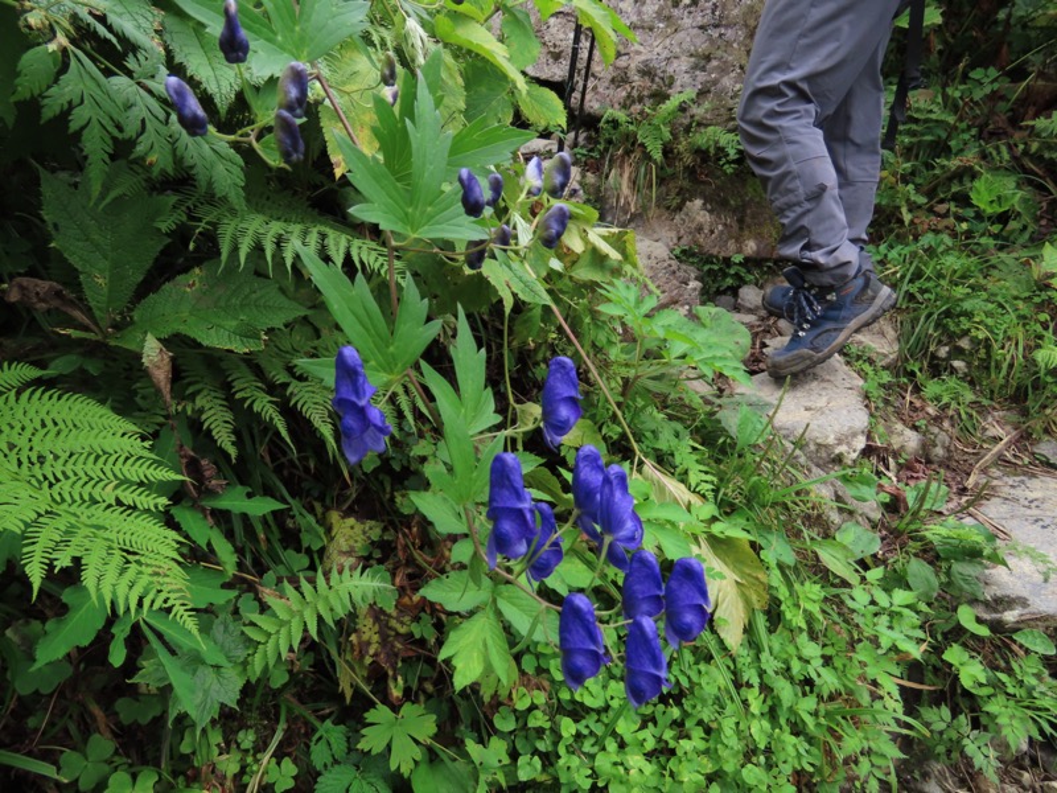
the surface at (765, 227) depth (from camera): 195 centimeters
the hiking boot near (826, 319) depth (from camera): 158 centimeters
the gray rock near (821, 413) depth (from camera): 152 centimeters
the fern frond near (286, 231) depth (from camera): 86 centimeters
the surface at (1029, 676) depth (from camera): 125 centimeters
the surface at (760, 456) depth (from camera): 130 centimeters
